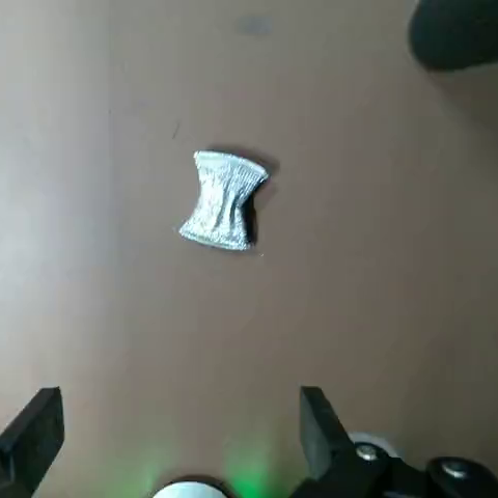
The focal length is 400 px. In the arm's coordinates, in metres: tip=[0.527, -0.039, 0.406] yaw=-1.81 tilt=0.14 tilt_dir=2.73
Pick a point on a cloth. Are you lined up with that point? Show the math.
Cloth: at (224, 200)
Going straight down, the gripper lands at: (207, 218)
Offset right in the picture ≈ 0.022 m
Offset up in the picture ≈ 0.024 m
Picture right, in the arm's axes = (cos(yaw), sin(yaw)) = (cos(-1.81), sin(-1.81)) = (-0.237, -0.972)
Picture up, in the arm's axes = (-sin(yaw), cos(yaw)) = (0.972, -0.237)
Move = offset right × picture right + offset up × picture up = 0.022 × (-0.237, -0.972) + 0.024 × (0.972, -0.237) = (0.018, -0.027) m
Goal = tip + move = (0.527, -0.039) + (0.018, -0.027) = (0.545, -0.066) m
Length of the move = √(0.018² + (-0.027)²) = 0.032 m
Lined up (within 0.02 m)? 0.032 ≥ 0.02, so no
